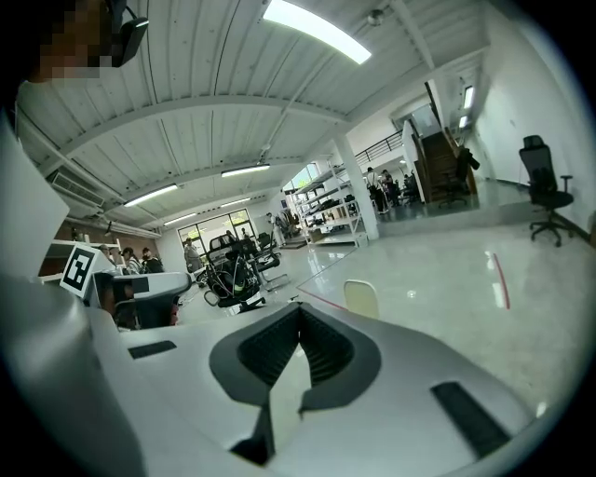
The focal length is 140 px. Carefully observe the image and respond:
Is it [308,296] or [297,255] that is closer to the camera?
[308,296]

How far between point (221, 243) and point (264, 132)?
224.4 cm

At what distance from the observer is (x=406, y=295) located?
107.0cm

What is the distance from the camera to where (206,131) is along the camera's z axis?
1.719 meters

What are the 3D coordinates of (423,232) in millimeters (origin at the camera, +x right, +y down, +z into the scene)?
(2369, -63, 2184)

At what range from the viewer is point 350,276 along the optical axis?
187.7 cm

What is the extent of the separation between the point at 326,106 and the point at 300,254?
142.34 inches

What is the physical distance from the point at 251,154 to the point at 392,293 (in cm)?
368.4

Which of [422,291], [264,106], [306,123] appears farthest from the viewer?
[306,123]

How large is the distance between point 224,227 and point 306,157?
3.585 m

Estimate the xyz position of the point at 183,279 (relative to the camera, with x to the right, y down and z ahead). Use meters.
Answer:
(-0.152, 0.057, 0.151)

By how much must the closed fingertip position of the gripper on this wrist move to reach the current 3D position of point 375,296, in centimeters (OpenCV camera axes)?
(34.2, 21.6, 44.0)

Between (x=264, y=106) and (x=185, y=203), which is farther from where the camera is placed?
(x=185, y=203)

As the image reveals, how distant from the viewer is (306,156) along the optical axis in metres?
3.855

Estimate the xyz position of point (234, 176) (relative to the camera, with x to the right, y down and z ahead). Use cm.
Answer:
(-185.7, -168.6, 362.7)

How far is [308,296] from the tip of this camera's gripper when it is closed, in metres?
1.797

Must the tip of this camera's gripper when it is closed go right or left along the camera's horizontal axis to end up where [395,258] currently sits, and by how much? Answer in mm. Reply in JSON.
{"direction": "right", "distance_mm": 1409}

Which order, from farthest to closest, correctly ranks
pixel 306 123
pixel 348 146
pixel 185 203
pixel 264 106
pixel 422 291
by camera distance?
pixel 185 203, pixel 348 146, pixel 306 123, pixel 264 106, pixel 422 291

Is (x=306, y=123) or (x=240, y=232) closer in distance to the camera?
(x=306, y=123)

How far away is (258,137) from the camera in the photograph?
244.6cm

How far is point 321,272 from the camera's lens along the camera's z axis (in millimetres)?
2352

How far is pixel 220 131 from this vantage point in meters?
1.868

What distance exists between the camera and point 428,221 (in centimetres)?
204.2

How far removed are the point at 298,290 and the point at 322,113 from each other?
3.071 meters

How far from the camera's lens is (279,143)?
294.6cm

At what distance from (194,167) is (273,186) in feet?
9.292

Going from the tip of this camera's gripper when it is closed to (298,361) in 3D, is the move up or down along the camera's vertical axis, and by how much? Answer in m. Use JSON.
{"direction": "down", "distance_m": 0.900}
